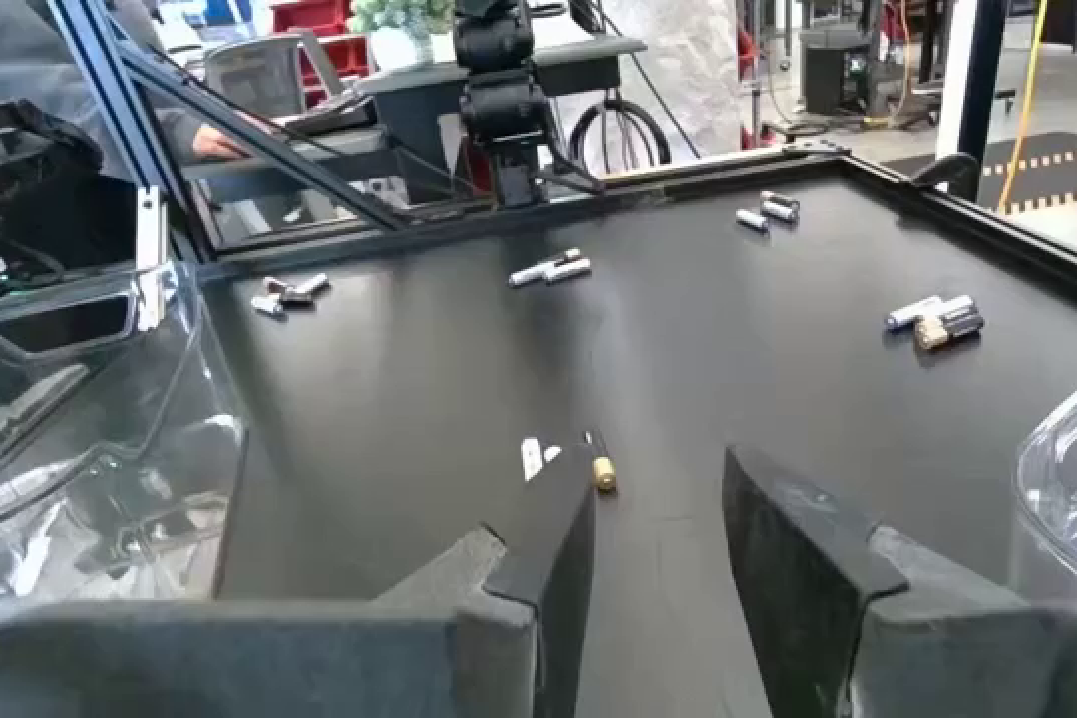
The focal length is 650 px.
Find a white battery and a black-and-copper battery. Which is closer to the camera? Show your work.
White battery: pixel (746, 218), depth ≈ 63.1 cm
Black-and-copper battery: pixel (940, 328), depth ≈ 39.7 cm
Compare the depths: 39.7 < 63.1
Closer: black-and-copper battery
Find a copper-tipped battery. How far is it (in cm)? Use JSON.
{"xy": [605, 459], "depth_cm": 33.3}
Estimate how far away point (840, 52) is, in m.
3.873
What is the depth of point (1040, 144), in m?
3.268
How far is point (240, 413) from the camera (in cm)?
44.1
